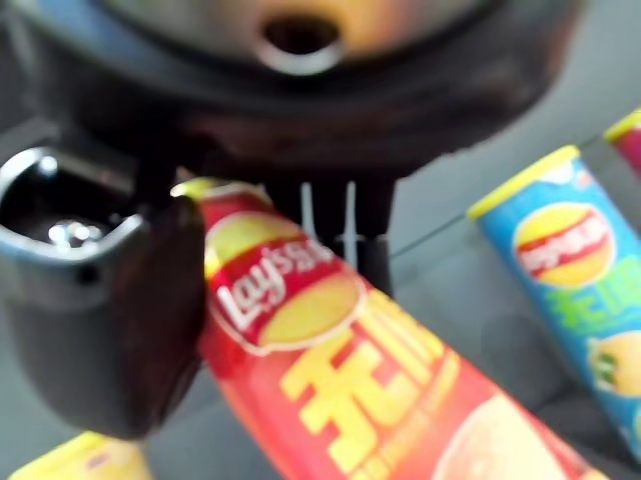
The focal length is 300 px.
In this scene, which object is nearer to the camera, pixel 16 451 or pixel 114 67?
pixel 114 67

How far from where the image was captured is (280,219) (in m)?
0.090

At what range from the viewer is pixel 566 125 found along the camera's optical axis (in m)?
0.365

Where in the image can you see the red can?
(331, 391)

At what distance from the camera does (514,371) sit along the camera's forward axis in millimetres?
294

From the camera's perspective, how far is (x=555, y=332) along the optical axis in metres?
0.184

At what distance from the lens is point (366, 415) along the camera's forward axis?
6.8 cm

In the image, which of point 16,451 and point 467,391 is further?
point 16,451

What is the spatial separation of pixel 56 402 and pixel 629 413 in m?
0.249

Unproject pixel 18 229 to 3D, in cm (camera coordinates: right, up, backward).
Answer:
(-5.6, 0.4, -5.6)

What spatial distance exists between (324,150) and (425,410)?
0.061 m

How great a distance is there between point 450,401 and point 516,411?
18 millimetres

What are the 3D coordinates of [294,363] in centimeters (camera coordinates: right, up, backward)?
(-0.6, -2.7, -7.3)

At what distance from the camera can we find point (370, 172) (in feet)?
0.241

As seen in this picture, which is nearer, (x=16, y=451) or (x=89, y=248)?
(x=89, y=248)

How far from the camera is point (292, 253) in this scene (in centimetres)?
8.4

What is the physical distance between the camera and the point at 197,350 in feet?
0.262

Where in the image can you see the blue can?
[571,290]

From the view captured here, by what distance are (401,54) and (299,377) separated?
0.222ft
